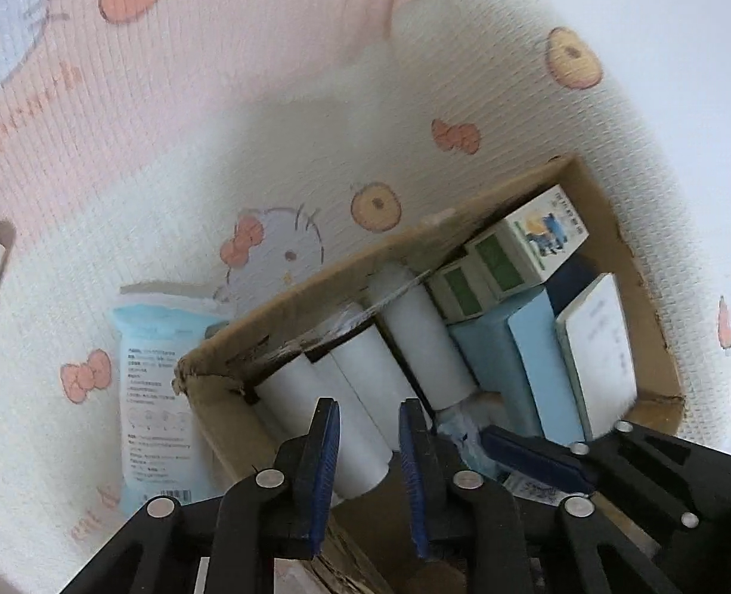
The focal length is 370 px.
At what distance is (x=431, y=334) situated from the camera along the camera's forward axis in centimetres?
29.2

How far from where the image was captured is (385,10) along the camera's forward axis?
0.292 metres

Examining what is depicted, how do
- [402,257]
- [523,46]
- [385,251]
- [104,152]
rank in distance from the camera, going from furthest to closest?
[104,152], [523,46], [402,257], [385,251]

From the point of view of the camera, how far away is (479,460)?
267 millimetres

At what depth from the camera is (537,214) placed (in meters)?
0.224

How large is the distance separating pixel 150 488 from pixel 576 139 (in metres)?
0.408

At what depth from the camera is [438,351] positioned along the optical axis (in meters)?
0.289

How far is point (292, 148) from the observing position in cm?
35.1

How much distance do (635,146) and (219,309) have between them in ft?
1.142

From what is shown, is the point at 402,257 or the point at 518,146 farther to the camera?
the point at 518,146

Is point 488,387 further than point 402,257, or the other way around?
point 488,387

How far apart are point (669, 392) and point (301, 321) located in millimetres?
312

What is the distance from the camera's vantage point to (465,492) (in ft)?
0.240

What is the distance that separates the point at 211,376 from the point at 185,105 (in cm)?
29.8

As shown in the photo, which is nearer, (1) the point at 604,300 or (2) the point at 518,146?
(1) the point at 604,300

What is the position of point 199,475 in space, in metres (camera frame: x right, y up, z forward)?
(-0.122, -0.127, 0.224)

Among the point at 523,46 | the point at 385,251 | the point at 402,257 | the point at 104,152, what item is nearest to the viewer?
the point at 385,251

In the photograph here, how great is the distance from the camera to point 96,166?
267mm

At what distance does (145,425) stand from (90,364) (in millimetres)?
91

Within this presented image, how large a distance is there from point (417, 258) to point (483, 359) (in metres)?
0.112

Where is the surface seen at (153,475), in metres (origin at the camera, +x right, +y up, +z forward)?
(-0.151, -0.123, 0.206)

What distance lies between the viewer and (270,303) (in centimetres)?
12.8

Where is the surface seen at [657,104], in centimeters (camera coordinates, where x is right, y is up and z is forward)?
(25.1, 17.3, 21.0)
